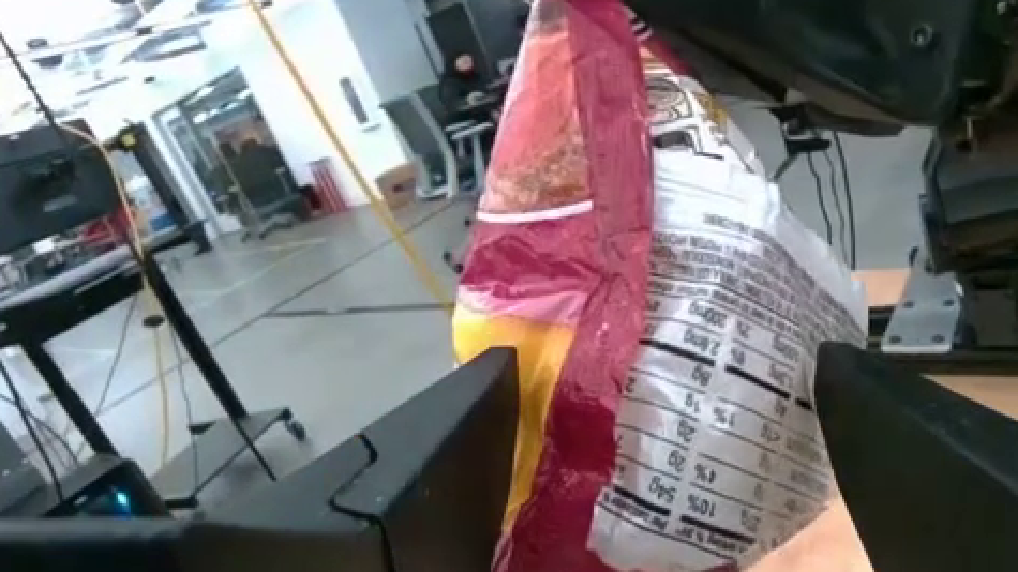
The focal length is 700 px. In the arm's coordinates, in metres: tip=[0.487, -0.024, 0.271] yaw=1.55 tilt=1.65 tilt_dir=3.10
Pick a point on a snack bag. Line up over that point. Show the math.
Snack bag: at (637, 324)
Spot straight below the gripper: (663, 365)
Error right in the picture ≈ -0.002 m
Error up in the picture ≈ -0.004 m
Picture right, in the arm's axes = (cos(yaw), sin(yaw)) = (cos(1.55), sin(1.55)) = (0.021, 1.000)
Picture up, in the arm's axes = (-sin(yaw), cos(yaw)) = (-1.000, 0.021)
Move = error right × picture right + error up × picture up = -0.002 × (0.021, 1.000) + (-0.004) × (-1.000, 0.021) = (0.004, -0.002) m
New position = tip + move = (0.487, -0.024) + (0.004, -0.002) = (0.491, -0.026) m
Length of the move = √(0.004² + (-0.002)²) = 0.004 m
Lined up before moving (within 0.02 m)? 0.004 < 0.02, so yes
